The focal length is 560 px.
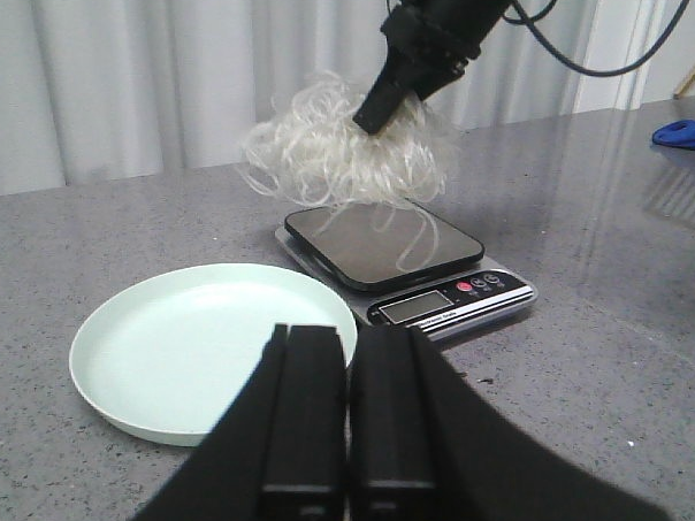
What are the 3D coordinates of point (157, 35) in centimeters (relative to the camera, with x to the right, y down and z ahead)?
(-22.4, -26.6, 65.9)

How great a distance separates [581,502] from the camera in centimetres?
6.5

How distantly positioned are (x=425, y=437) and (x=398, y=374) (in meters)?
0.02

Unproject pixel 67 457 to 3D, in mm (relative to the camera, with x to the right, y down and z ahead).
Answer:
(-151, 105, 312)

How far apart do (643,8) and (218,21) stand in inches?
31.70

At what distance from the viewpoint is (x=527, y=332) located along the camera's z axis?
43.0cm

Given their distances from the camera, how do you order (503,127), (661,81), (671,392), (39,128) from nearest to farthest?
(671,392) < (39,128) < (503,127) < (661,81)

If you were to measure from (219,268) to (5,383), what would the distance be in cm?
16.4

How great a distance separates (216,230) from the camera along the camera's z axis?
1.875ft

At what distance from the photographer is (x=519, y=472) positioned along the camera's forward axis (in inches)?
2.75

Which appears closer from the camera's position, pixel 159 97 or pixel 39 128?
pixel 39 128

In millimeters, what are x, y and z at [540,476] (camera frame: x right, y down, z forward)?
(23, 26, 69)

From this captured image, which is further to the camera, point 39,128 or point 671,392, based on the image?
point 39,128

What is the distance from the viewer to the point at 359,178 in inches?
16.14

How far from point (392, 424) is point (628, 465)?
0.29m

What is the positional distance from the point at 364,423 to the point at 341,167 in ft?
1.09

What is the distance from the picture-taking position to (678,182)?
2.457 ft

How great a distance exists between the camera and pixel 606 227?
612 millimetres

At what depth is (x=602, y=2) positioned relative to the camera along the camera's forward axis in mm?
998

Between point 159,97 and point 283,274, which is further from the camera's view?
point 159,97

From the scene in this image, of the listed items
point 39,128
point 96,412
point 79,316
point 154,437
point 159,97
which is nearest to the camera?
point 154,437

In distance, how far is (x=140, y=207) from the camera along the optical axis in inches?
24.19

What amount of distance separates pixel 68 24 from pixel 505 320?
0.55 meters
